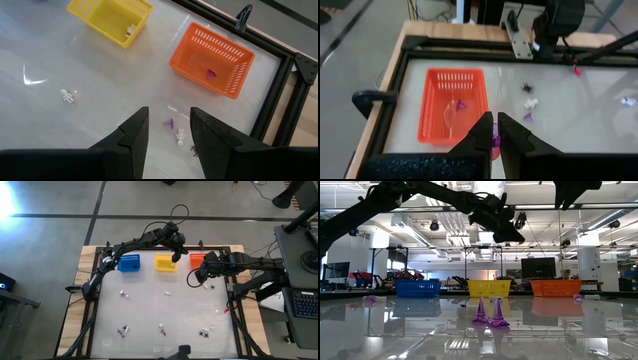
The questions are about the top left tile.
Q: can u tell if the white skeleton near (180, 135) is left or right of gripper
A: Right.
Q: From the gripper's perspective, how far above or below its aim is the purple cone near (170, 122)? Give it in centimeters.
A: 14.0 cm down.
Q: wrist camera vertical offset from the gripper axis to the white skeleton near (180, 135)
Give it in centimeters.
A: 16.3 cm down.
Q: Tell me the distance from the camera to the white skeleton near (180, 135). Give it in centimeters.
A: About 35.1 cm.
